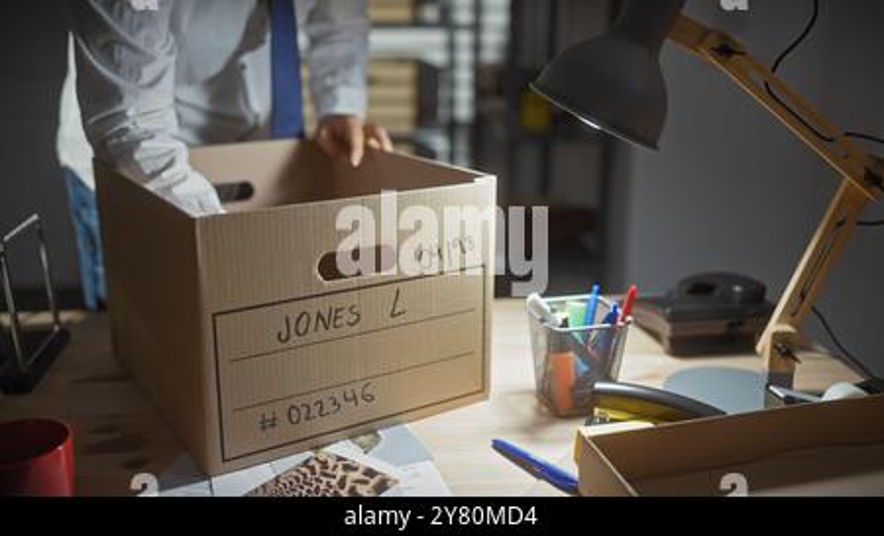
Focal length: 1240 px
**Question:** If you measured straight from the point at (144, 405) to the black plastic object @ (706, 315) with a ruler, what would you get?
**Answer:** 67cm

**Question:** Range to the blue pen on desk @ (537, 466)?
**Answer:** 122cm

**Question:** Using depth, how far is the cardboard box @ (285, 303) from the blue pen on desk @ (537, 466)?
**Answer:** 30cm

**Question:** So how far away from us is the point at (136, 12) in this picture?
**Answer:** 145cm

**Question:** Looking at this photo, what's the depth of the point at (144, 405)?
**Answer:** 136cm

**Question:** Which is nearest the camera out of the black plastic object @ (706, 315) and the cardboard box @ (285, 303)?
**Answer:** The cardboard box

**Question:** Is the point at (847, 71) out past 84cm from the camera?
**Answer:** Yes

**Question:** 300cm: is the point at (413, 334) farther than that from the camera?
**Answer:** No

